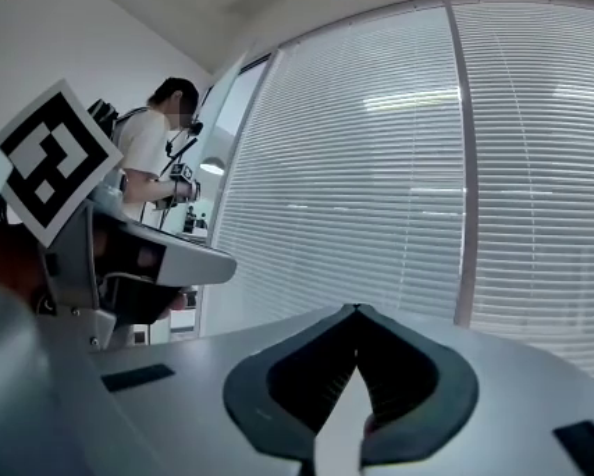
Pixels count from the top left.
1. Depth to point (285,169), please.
Its depth is about 0.851m.
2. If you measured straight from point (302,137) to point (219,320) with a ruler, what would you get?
Somewhere around 0.892m.
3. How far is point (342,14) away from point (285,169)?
My estimate is 1.064m.
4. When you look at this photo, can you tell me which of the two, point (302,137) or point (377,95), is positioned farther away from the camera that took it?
My answer is point (302,137).
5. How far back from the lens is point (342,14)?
Maybe 0.809m.
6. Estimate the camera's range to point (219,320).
It's roughly 0.968m from the lens.
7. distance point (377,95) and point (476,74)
About 0.376m.
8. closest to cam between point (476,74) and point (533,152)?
Point (533,152) is nearer.
